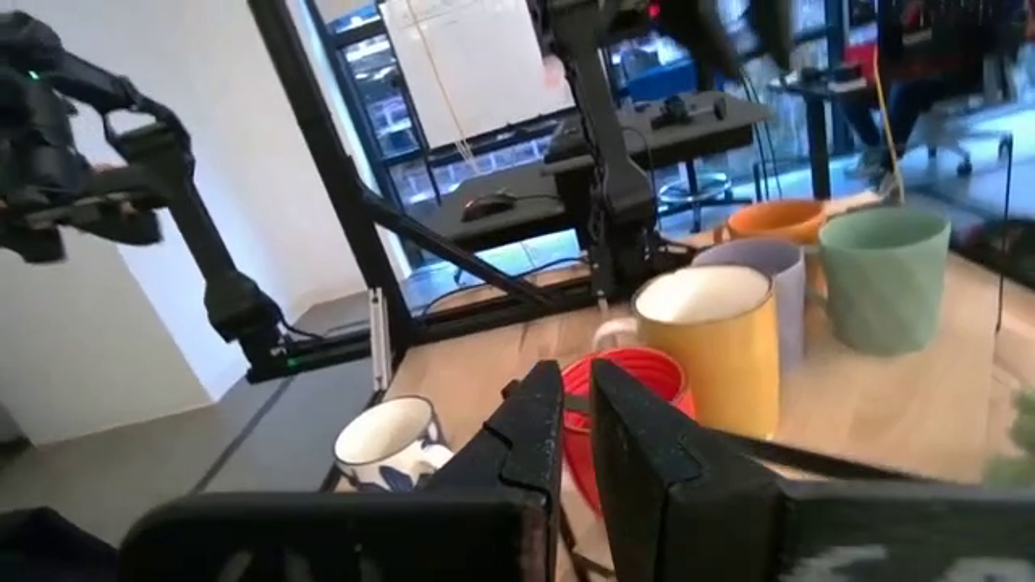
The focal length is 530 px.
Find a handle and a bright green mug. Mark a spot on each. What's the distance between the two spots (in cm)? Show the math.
Handle: at (623, 325), depth ≈ 38.1 cm
Bright green mug: at (896, 251), depth ≈ 38.1 cm
Difference across the image ≈ 20.8 cm
Depth difference = 38.1 − 38.1 = 0.0 cm
Distance = √(difference across the image² + depth difference²) = √(20.8² + 0.0²) = 20.8 cm
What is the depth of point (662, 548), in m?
0.063
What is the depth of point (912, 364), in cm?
40.6
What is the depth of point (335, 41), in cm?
323.9
